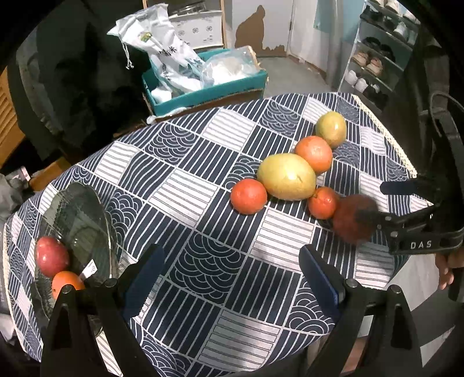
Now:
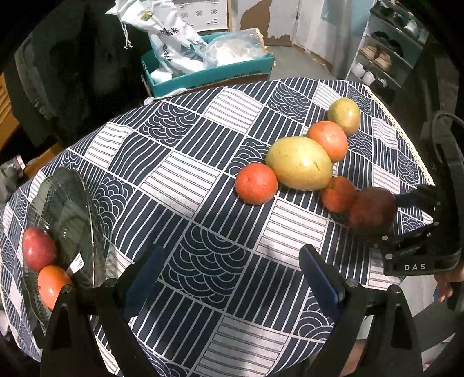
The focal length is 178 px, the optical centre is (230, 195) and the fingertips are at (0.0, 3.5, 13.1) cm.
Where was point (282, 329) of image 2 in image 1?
[274, 322]
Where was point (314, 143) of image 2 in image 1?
[299, 159]
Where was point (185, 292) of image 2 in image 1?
[189, 290]
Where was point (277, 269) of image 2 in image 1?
[269, 269]
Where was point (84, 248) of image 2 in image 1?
[97, 255]
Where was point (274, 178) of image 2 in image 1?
[264, 191]
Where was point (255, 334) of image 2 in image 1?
[251, 326]
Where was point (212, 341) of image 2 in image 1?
[213, 332]
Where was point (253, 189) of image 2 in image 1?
[245, 202]
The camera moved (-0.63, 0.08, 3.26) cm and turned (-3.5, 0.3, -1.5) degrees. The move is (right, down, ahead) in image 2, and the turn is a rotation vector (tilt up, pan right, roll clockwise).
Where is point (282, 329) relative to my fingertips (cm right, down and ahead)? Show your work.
In image 1: (274, 322)
Lens distortion: too large to triangulate
Estimated depth ≈ 13.5 cm
Right of the camera ≈ 5.1 cm
Down from the camera ≈ 13.3 cm
Offset = (right, down, depth) - fingertips = (5.1, 13.3, 13.5) - (0.0, 3.5, 13.1) = (5.1, 9.8, 0.4) cm
Between the fingers? no
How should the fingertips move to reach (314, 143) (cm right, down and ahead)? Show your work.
In image 1: (299, 159)
Lens distortion: too large to triangulate
Estimated depth ≈ 17.7 cm
Right of the camera ≈ 9.4 cm
Down from the camera ≈ -5.8 cm
Offset = (right, down, depth) - fingertips = (9.4, -5.8, 17.7) - (0.0, 3.5, 13.1) = (9.4, -9.3, 4.6) cm
Between the fingers? no
